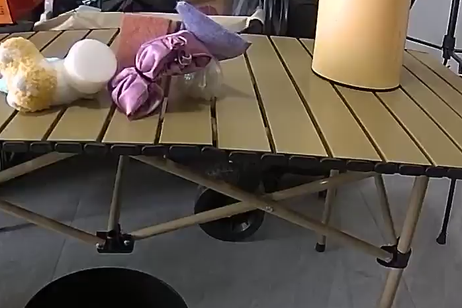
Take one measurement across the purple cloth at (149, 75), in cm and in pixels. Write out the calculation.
Actual span ≈ 12.0 cm
Edges: (116, 105), (195, 36)
Apparent span = √((195 − 116)² + (105 − 36)²) = 105 px
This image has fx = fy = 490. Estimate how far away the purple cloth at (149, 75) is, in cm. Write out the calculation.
Distance from the camera = focal length × actual span / apparent span = 490 × 12.0 / 105 = 56.0 cm
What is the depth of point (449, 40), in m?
1.162
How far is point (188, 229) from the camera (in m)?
1.219
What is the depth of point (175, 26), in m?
0.572
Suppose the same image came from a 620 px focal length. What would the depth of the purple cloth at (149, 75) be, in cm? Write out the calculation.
Distance from the camera = focal length × actual span / apparent span = 620 × 12.0 / 105 = 70.9 cm
